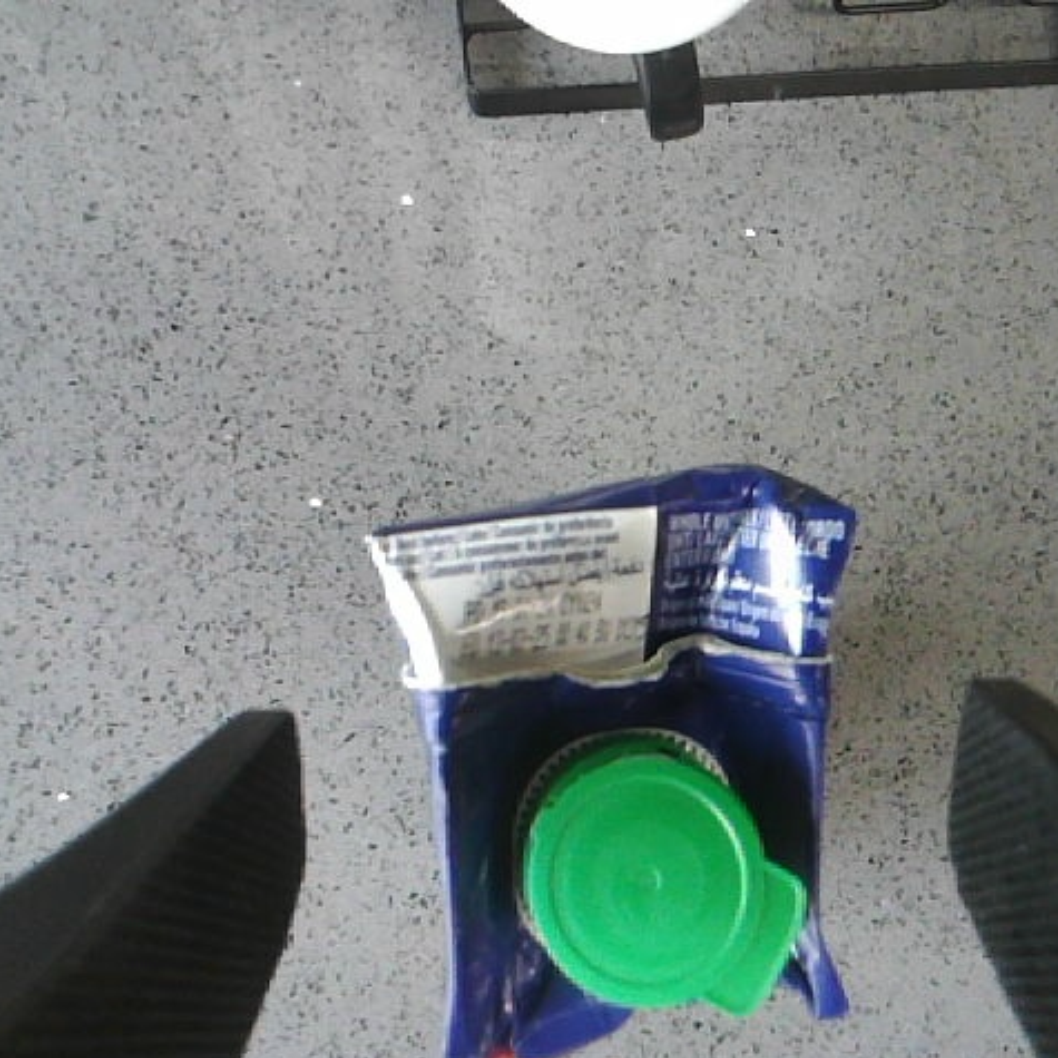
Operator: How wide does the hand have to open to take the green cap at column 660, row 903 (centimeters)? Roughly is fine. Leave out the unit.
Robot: 4
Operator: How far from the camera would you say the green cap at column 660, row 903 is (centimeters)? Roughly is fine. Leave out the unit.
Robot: 15
